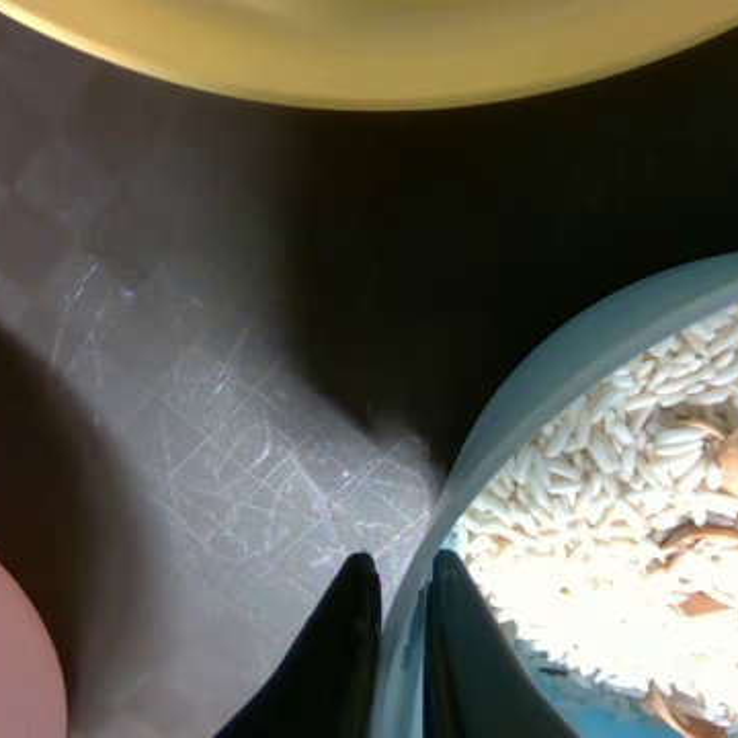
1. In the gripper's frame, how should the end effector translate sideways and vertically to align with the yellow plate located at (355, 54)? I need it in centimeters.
0.5cm left, 7.2cm up
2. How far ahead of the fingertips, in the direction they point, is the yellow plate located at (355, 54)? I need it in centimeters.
about 2.6cm
